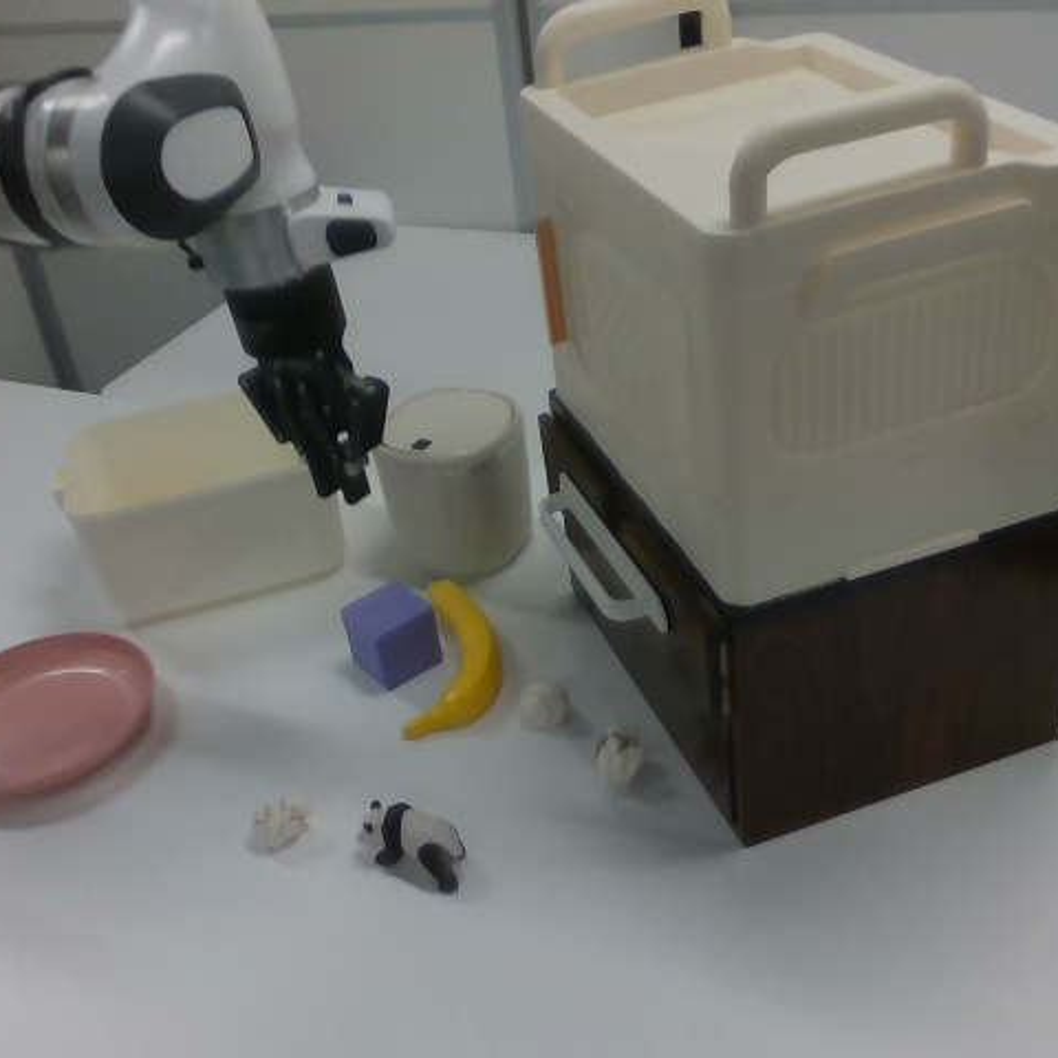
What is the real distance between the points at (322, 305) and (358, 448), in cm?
10.2
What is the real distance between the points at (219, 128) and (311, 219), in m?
0.097
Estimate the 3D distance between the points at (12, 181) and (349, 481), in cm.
30.5
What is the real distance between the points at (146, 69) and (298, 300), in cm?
17.7
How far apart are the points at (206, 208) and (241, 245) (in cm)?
7.1
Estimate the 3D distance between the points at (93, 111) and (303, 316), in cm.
19.4
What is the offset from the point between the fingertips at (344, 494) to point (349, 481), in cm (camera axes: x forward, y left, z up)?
-2.6, -0.6, 0.9
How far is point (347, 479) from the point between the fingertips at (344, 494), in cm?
3.0
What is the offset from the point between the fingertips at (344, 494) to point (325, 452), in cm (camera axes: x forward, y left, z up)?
-0.6, 1.4, 3.1
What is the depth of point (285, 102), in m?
0.834
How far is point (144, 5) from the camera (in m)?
0.786
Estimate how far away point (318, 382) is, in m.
0.918
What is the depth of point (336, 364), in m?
0.912
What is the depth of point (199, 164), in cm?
76.5
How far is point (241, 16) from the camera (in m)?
0.800
